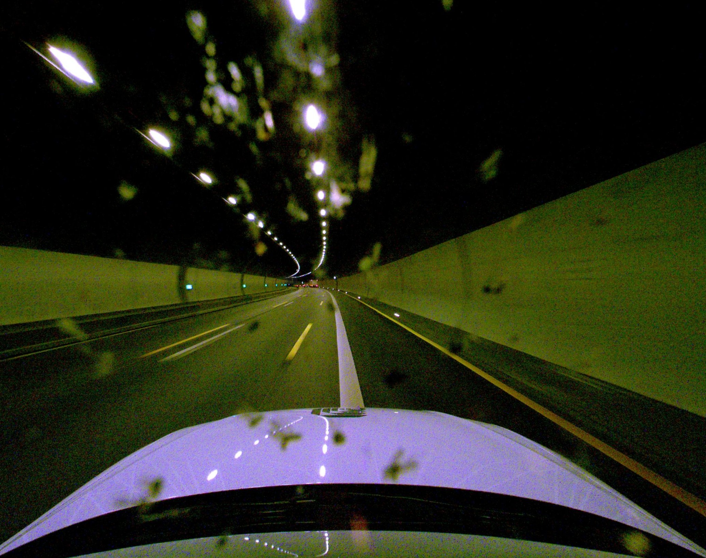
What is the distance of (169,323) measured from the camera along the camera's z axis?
43.0 ft

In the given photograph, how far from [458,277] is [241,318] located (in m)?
9.64

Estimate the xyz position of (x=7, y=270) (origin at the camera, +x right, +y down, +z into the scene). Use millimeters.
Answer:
(-13301, -307, 12016)

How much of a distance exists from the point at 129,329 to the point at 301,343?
687 cm

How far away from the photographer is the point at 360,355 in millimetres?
7170

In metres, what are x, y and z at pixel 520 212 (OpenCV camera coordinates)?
(3.56, -1.41, 7.34)

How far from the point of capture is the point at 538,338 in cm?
694

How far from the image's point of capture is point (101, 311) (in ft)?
55.3

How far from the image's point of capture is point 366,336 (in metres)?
9.85

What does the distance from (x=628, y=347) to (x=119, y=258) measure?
22.2m

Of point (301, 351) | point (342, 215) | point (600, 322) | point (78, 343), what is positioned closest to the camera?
point (600, 322)

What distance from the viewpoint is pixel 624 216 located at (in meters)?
5.00

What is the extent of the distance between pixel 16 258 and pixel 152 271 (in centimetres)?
986

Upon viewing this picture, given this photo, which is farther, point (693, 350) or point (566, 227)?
point (566, 227)

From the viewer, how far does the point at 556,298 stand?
6613 mm

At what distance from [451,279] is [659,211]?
792 cm

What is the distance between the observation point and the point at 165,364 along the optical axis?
6.31m

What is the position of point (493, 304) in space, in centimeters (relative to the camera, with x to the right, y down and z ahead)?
(375, 67, 920)

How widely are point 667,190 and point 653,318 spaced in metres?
1.65

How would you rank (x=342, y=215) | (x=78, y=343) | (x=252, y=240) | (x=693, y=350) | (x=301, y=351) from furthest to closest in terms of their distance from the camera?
1. (x=252, y=240)
2. (x=342, y=215)
3. (x=78, y=343)
4. (x=301, y=351)
5. (x=693, y=350)

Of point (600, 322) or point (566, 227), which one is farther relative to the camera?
point (566, 227)

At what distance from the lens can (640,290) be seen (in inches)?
192

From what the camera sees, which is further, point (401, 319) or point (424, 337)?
point (401, 319)
